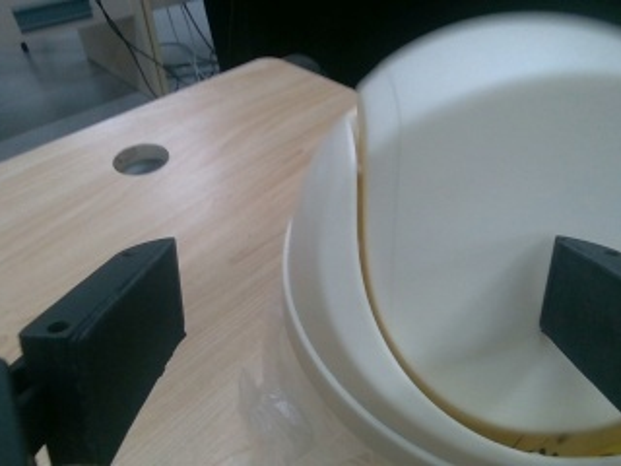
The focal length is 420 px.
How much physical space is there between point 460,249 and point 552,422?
4.5 cm

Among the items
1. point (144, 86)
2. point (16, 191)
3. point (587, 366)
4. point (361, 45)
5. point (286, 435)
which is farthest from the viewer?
point (144, 86)

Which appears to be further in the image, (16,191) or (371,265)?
(16,191)

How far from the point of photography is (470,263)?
10.8cm

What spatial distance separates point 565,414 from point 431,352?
33mm

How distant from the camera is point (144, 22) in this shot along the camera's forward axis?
134.0 cm

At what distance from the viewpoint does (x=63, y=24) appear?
119.4 cm

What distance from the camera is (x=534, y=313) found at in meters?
0.096

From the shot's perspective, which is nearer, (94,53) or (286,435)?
(286,435)

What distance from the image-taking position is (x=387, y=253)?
107mm

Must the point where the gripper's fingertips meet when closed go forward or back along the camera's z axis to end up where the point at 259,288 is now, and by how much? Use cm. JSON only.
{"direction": "forward", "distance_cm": 17.7}

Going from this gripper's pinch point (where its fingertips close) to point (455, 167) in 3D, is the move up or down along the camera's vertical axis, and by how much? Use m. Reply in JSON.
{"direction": "up", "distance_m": 0.023}

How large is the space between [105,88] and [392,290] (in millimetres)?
1791

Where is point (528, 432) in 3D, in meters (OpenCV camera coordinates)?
(0.058, 0.053, 0.110)

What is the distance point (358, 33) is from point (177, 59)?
2.813ft

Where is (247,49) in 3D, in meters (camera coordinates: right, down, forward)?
(-0.194, -0.567, 1.295)

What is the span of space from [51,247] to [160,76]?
135.7 centimetres

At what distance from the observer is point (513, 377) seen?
0.098 metres

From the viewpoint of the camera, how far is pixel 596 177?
0.355 feet

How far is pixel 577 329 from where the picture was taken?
84mm

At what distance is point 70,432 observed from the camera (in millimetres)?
62

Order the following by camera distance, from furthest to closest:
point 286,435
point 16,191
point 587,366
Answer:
1. point 16,191
2. point 286,435
3. point 587,366

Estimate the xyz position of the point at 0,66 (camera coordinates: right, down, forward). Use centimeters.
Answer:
(-124.7, -67.0, 169.6)

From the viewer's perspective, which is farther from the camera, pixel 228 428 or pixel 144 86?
pixel 144 86

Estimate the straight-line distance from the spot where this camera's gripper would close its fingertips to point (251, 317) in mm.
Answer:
175

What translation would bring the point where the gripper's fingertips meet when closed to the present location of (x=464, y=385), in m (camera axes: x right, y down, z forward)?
(0.029, 0.035, 0.000)

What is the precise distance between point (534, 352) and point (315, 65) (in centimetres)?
128.0
